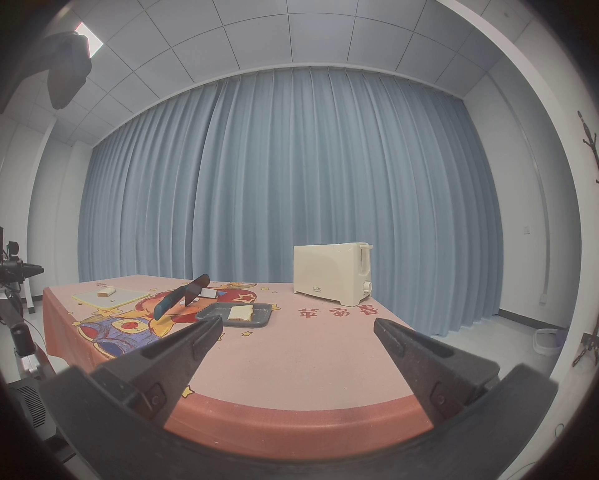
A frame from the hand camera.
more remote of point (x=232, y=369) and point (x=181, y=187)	point (x=181, y=187)
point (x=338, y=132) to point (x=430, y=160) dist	0.9 m
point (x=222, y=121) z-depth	1.3 m
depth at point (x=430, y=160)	1.2 m
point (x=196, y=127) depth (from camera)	1.3 m
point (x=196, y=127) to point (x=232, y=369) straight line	2.0 m
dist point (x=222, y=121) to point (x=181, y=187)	0.8 m
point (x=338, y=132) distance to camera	1.2 m
